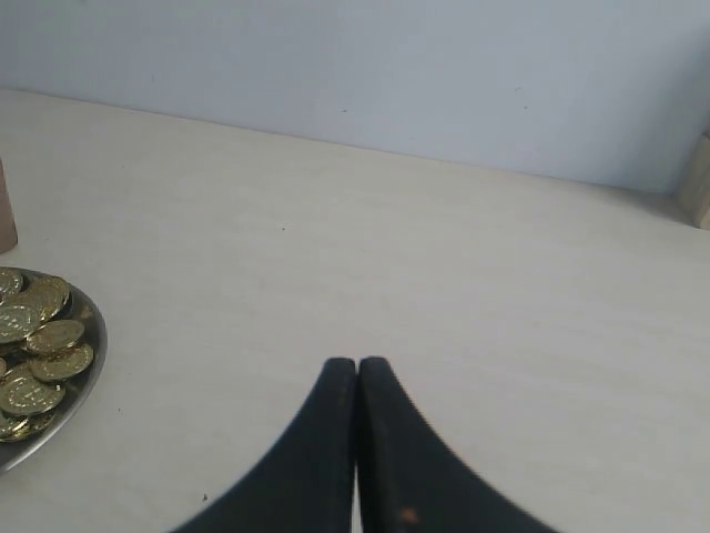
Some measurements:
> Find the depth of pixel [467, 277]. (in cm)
It's about 48.1 cm away.
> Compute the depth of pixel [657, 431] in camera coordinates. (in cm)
Looks like 35.9 cm.
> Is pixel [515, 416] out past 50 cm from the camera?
No
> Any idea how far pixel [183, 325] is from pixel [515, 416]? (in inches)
Around 9.2 in.
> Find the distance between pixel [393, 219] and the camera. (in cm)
Somewhere near 55.1 cm.
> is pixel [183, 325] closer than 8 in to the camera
No
